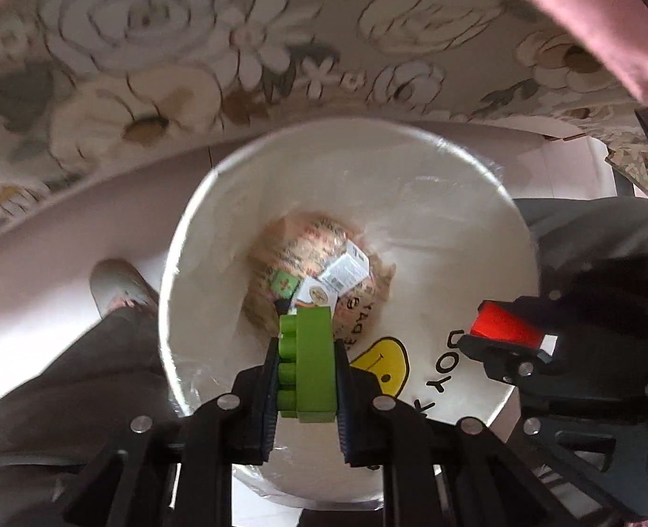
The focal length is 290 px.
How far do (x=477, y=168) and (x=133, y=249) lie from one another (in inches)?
16.91

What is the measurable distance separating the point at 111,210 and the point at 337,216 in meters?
0.336

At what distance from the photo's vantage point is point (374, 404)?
0.252ft

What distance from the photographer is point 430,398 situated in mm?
231

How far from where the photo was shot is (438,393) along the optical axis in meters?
0.229

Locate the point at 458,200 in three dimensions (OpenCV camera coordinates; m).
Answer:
(0.098, -0.047, 0.190)

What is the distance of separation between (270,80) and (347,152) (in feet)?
0.205

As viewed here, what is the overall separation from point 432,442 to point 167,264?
0.410 ft

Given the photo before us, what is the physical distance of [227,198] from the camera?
139 millimetres

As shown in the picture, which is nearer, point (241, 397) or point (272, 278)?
point (241, 397)

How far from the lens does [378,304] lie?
0.383 meters

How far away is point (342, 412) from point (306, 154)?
0.420ft

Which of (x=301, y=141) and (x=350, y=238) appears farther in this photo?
(x=350, y=238)

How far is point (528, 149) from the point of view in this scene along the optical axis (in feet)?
1.685

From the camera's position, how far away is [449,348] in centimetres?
25.3

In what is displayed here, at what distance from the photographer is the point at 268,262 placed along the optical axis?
39.6 cm

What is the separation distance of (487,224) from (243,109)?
0.601ft

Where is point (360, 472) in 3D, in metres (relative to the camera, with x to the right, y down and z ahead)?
(0.030, 0.157, 0.175)

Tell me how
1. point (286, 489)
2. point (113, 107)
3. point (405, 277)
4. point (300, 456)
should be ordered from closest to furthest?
point (113, 107) < point (286, 489) < point (300, 456) < point (405, 277)

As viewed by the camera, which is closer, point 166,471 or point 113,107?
point 166,471

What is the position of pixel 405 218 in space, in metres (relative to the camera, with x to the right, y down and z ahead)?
(0.077, -0.043, 0.261)

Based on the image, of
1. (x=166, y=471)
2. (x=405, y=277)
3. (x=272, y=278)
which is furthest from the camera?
(x=272, y=278)

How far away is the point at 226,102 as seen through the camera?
123 millimetres
